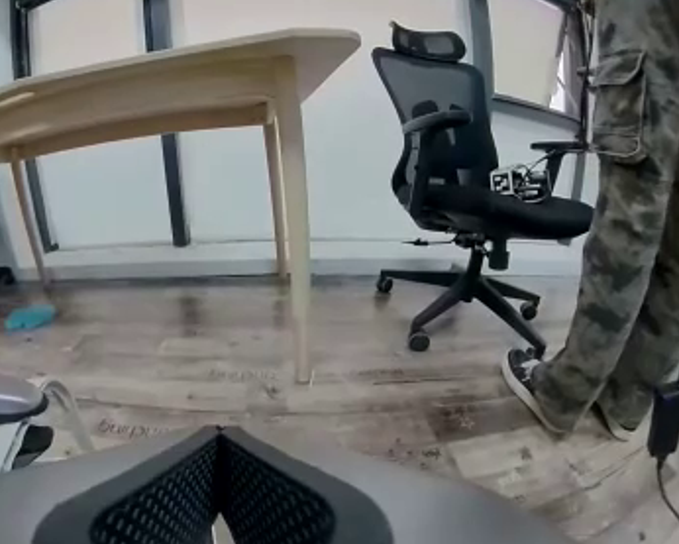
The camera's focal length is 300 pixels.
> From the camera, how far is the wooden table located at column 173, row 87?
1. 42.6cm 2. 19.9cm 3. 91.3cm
1. 42.6cm
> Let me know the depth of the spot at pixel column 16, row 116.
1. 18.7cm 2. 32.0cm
2. 32.0cm
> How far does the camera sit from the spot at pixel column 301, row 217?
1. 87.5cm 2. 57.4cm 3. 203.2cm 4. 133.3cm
2. 57.4cm
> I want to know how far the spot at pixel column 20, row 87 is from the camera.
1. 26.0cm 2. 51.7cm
1. 26.0cm
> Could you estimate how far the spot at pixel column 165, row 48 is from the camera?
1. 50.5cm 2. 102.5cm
2. 102.5cm
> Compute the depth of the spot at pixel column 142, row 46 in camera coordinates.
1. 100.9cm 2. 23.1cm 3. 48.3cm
1. 100.9cm
